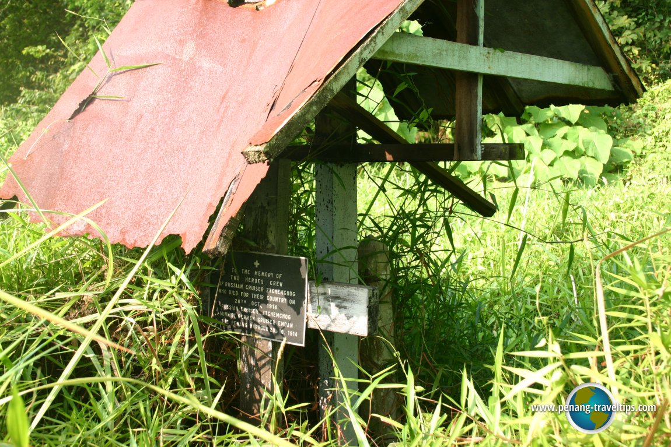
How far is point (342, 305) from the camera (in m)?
1.964
